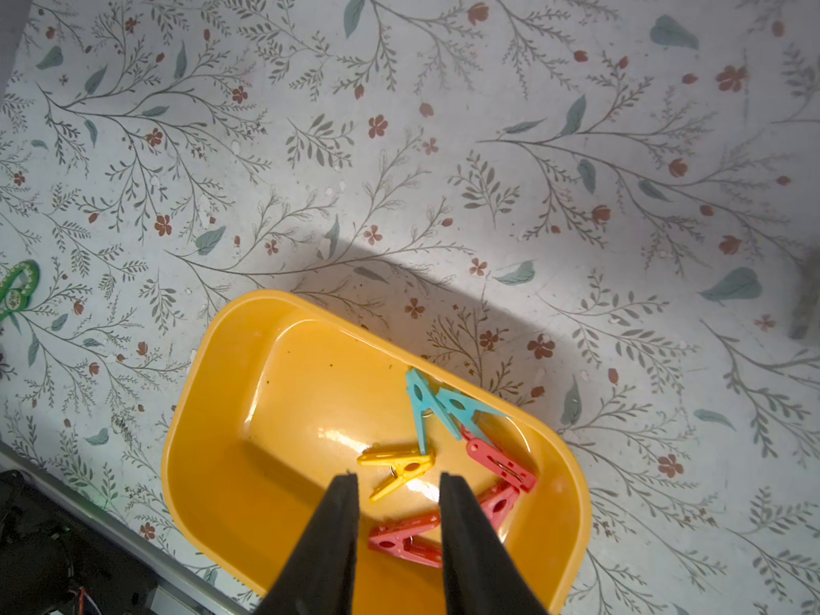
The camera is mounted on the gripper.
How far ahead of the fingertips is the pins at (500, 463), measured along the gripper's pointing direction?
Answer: 9.9 cm from the fingertips.
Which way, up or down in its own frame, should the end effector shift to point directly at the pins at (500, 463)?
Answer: You'd move down.
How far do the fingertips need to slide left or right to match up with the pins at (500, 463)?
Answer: It comes to 6.8 cm to the right.
